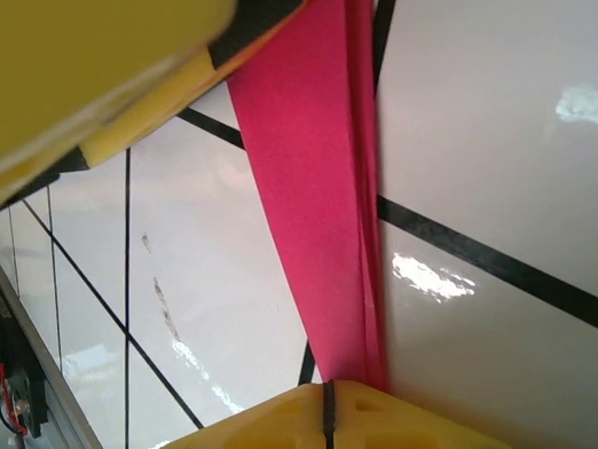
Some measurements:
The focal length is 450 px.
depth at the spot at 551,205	60mm
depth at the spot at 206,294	136mm
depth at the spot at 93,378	240mm
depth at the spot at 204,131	123mm
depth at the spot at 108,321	208mm
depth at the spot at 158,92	87mm
